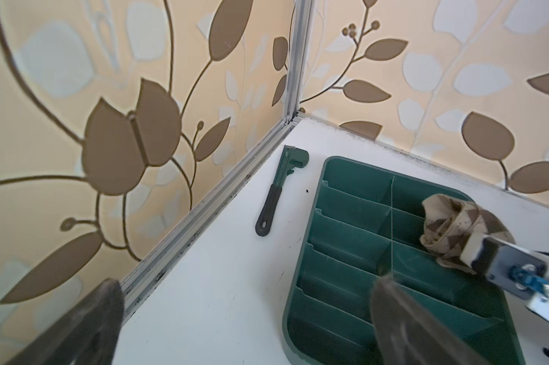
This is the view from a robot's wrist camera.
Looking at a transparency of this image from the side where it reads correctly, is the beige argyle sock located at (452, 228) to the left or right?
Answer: right
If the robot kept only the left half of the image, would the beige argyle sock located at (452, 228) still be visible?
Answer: no
